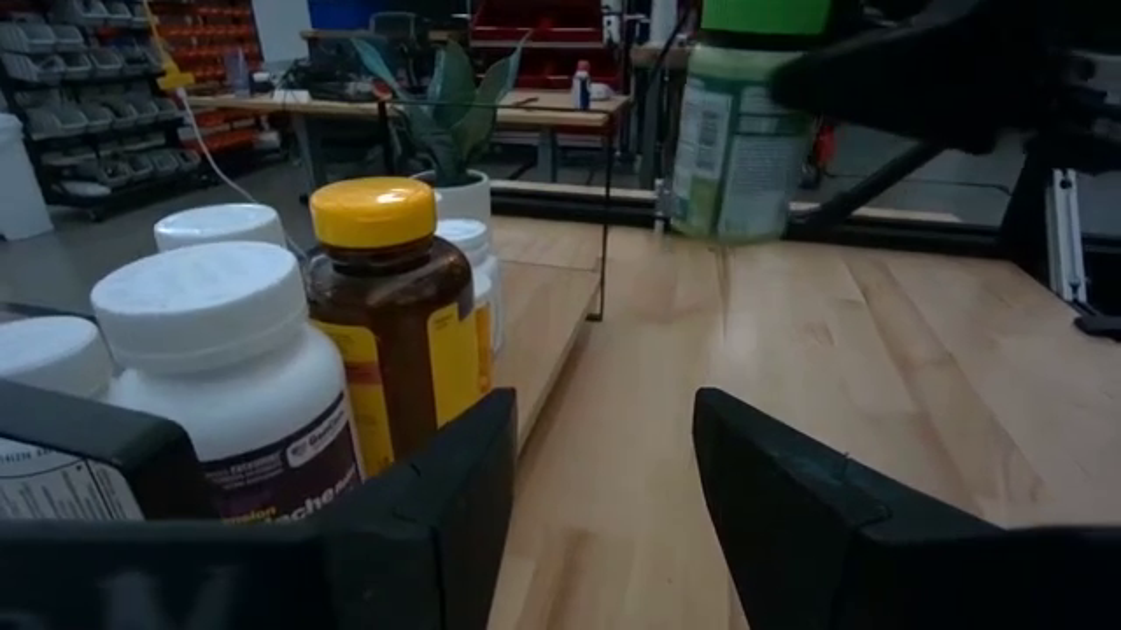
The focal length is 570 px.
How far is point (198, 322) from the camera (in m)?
0.143
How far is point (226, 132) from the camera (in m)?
4.248
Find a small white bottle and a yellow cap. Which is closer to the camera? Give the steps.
Small white bottle: at (228, 221), depth ≈ 24.8 cm
Yellow cap: at (372, 210), depth ≈ 20.3 cm
Compare the depths: 20.3 < 24.8
Closer to the camera: yellow cap
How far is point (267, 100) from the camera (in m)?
2.555
